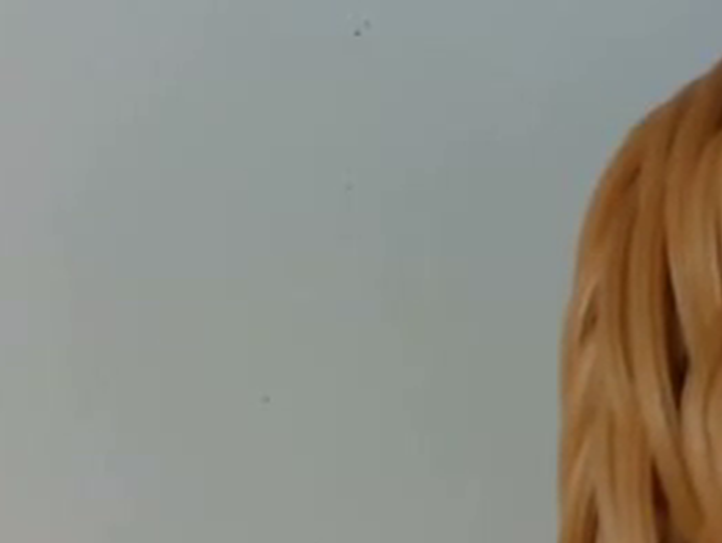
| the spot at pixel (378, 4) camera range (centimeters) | 37.8 |
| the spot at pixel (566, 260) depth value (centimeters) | 37.9 |
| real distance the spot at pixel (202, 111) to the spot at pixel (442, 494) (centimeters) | 9.6 |
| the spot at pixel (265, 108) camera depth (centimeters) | 36.5 |
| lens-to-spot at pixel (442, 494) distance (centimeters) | 35.9 |
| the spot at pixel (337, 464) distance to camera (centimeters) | 35.3 |
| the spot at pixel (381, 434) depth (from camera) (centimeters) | 35.8 |
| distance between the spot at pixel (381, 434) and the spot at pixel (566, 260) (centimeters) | 5.9 |
